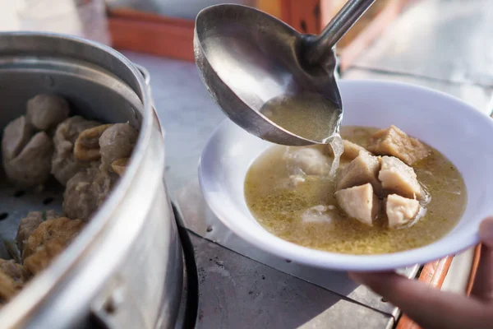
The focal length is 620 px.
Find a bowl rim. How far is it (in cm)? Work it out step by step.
Location: (334, 257)
Endpoints: (215, 215), (476, 227)
Span in the image = √((476 - 215)² + (227 - 215)²) = 261 px
Physical span ≈ 17.5 cm
Depth = focal length × physical span / span in the image = 620 × 17.5 / 261 = 41.6 cm
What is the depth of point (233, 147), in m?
0.53
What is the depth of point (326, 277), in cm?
48.0
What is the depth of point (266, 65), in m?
0.57
